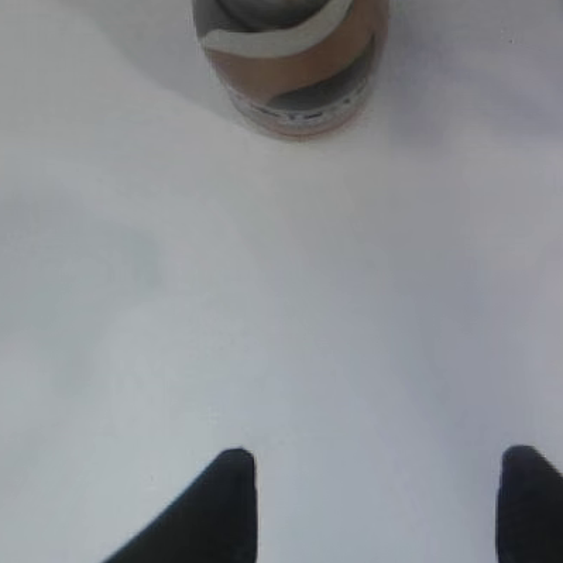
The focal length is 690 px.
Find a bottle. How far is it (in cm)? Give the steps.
Location: (295, 61)
Edge pixels: (213, 67), (374, 67)
Apparent size = 374 - 213 = 161 px
True size ≈ 4.8 cm
Distance from the camera = focal length × true size / apparent size = 690 × 4.8 / 161 = 20.6 cm
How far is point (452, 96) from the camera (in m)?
0.288
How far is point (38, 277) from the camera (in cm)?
28.4
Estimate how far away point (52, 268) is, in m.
0.285
